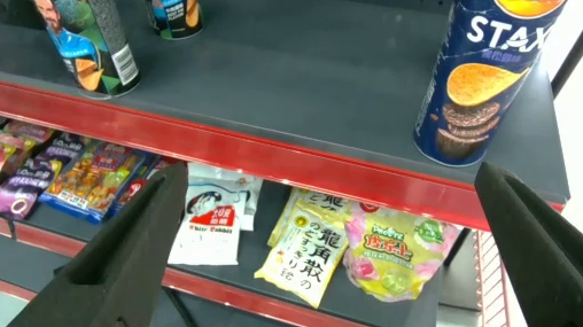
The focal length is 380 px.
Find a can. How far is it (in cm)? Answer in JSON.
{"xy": [504, 12], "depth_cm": 22.5}
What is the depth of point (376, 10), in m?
0.52
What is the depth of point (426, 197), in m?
0.34
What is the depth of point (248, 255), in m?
0.75
